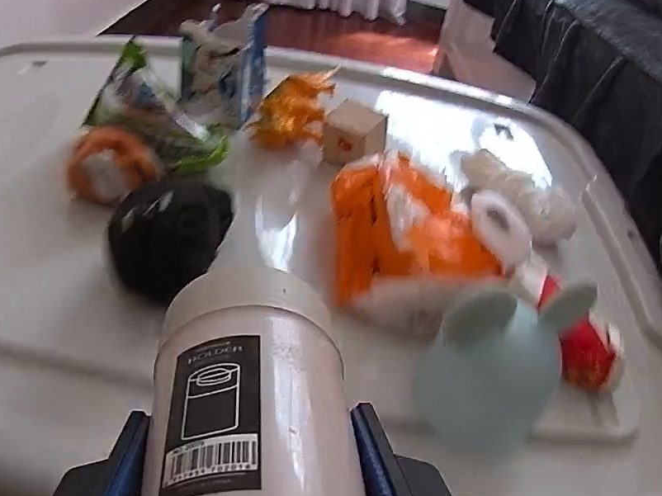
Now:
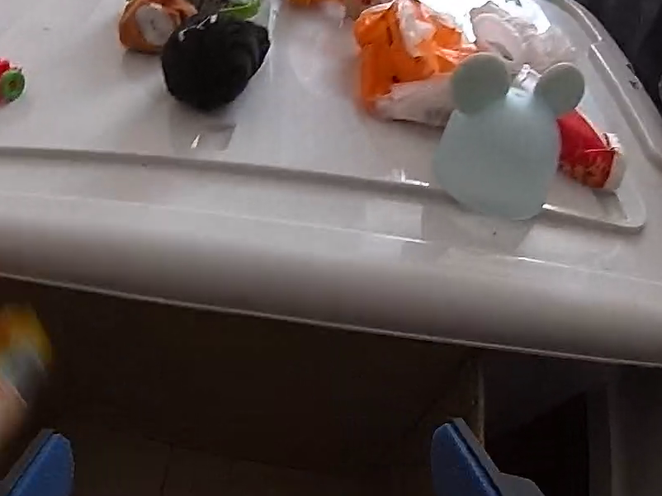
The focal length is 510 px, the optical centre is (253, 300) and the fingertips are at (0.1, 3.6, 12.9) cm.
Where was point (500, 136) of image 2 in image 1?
[495, 373]
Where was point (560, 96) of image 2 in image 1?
[567, 313]
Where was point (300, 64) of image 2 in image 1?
[269, 226]
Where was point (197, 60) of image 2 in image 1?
[143, 255]
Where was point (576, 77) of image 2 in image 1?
[585, 288]
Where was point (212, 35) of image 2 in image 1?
[161, 226]
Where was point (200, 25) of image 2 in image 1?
[148, 211]
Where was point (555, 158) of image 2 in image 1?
[554, 380]
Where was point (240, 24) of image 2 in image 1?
[197, 205]
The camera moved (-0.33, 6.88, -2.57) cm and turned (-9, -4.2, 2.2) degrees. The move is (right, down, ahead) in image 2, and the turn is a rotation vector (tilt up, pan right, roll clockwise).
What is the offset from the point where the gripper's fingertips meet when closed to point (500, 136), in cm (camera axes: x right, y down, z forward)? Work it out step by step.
Match in image 1: (495, 373)
Lens distortion: too large to triangulate
Depth by eye ≈ 19.7 cm
Right of the camera ≈ 10.9 cm
Down from the camera ≈ -7.2 cm
Offset = (right, down, depth) − fingertips = (10.9, -7.2, 19.7) − (0.1, 3.6, 12.9) = (10.8, -10.8, 6.8) cm
Between the fingers? no
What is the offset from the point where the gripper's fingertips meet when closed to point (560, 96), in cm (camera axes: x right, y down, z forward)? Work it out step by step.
Match in image 1: (567, 313)
Lens distortion: too large to triangulate
Depth by eye ≈ 19.3 cm
Right of the camera ≈ 14.4 cm
Down from the camera ≈ -9.5 cm
Offset = (right, down, depth) − fingertips = (14.4, -9.5, 19.3) − (0.1, 3.6, 12.9) = (14.3, -13.1, 6.4) cm
Between the fingers? no
